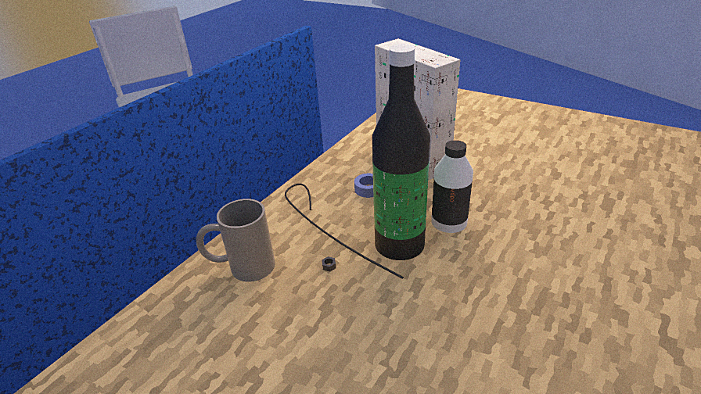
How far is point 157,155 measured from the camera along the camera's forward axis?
102.9cm

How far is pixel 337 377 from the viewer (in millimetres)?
535

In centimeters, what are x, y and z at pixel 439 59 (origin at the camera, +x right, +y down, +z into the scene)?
(14.5, -22.5, 76.3)

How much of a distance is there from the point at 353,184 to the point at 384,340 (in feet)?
1.15

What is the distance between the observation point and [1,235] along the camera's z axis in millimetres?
804

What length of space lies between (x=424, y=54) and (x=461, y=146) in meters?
0.21

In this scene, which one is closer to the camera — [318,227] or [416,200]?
[416,200]

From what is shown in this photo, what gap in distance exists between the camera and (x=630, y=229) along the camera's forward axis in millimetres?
717

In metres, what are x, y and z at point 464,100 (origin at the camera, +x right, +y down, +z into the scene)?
(0.275, -0.233, 1.128)

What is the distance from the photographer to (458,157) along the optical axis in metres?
0.67

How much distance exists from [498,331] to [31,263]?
822 mm

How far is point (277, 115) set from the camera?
1.33 meters

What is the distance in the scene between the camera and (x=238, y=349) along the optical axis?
57.4 cm

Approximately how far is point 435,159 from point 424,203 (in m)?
0.21

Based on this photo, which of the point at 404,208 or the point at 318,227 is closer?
the point at 404,208

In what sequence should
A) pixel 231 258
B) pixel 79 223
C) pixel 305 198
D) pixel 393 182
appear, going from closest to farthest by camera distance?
pixel 393 182, pixel 231 258, pixel 305 198, pixel 79 223

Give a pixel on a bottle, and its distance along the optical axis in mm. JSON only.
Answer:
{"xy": [400, 164], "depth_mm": 592}

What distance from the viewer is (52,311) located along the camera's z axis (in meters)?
0.92
